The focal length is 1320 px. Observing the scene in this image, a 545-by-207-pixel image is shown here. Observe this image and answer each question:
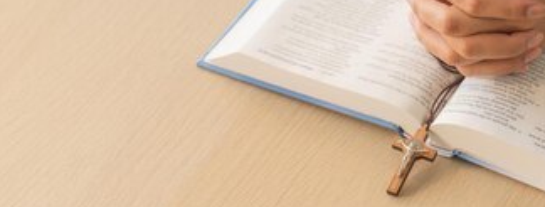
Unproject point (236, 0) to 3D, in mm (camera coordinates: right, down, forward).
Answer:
(-33, -95, 1222)

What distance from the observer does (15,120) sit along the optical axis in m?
1.14

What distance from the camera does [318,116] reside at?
43.9 inches

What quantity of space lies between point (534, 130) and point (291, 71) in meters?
0.21

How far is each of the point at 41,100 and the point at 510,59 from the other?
403mm

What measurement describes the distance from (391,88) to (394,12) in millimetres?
103

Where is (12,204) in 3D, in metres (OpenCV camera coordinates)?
(-0.21, 0.08, 1.07)

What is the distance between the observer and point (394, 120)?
1082mm

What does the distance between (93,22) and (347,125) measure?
27cm

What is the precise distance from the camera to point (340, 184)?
106 cm

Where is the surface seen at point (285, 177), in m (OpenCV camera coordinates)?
(0.01, 0.06, 1.07)

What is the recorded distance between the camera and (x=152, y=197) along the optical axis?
1.07m

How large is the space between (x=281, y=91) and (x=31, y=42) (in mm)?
241

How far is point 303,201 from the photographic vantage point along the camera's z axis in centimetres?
105

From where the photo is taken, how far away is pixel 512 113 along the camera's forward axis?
105 cm

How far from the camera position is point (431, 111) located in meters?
1.08

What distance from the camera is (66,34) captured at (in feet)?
3.97

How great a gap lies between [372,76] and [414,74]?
4 cm
